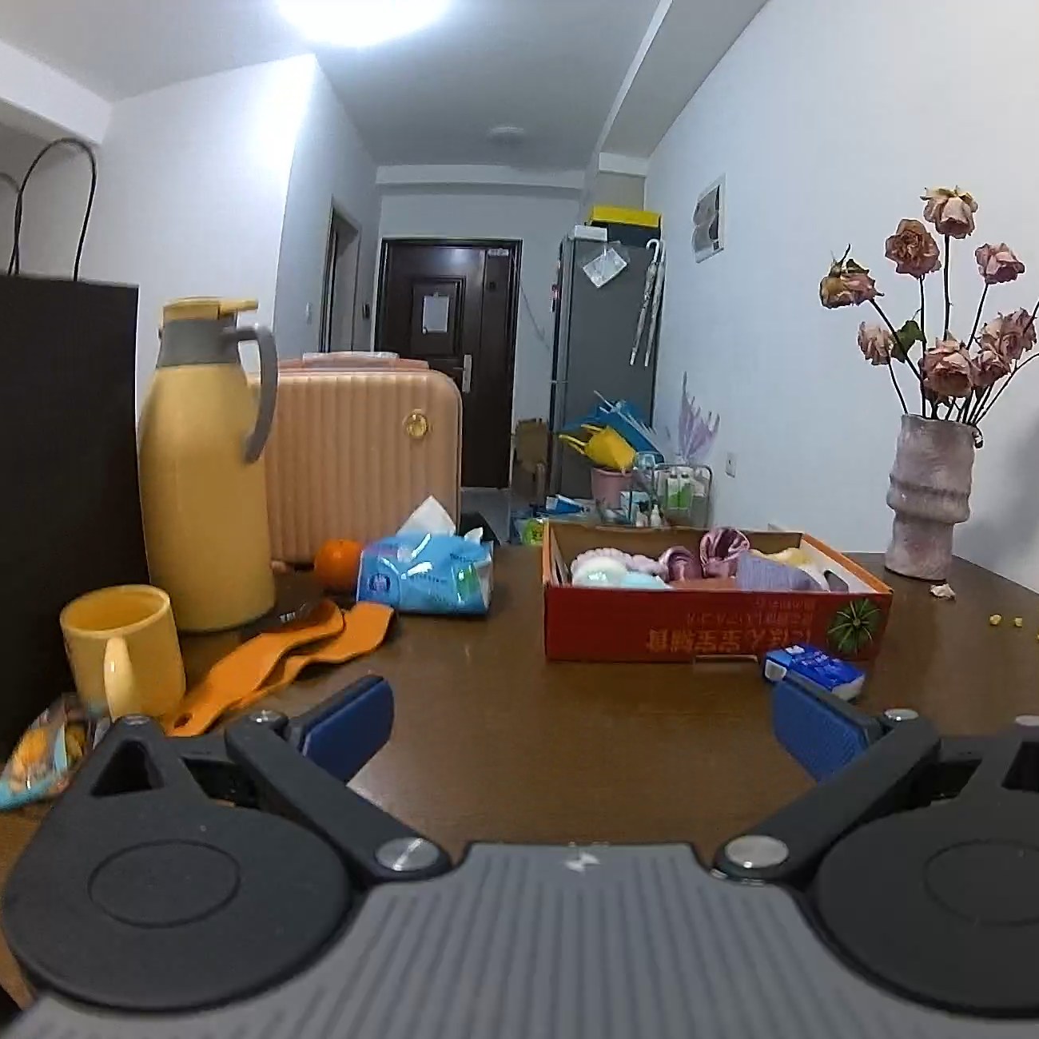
Prompt: Which one is closer to the lens, the blue tissue pack at pixel column 428, row 576 or the yellow thermos jug at pixel column 205, row 472, in this image?
Response: The yellow thermos jug.

Prompt: Report the depth value at the brown wooden table at pixel column 556, row 720. Answer in cm.
Response: 41 centimetres.

Prompt: Estimate the real-world distance between the orange strap at pixel column 284, row 664 and the peach suitcase at pixel column 364, row 456. Answer in cm.
Response: 28 centimetres.

Prompt: Which one's nearer, the orange strap at pixel column 284, row 664 or the orange fruit at pixel column 338, row 560?
Response: The orange strap.

Prompt: Sanity check: how long is the blue tissue pack at pixel column 428, row 576 really? Answer in cm.
Response: 13 centimetres.

Prompt: Would you mind estimating how wide the blue tissue pack at pixel column 428, row 576 is? Answer in cm.
Response: 8 centimetres.

Prompt: The yellow mug at pixel column 121, row 652 to the red cardboard box at pixel column 716, row 632, how far? Answer in cm.
Response: 45 centimetres.

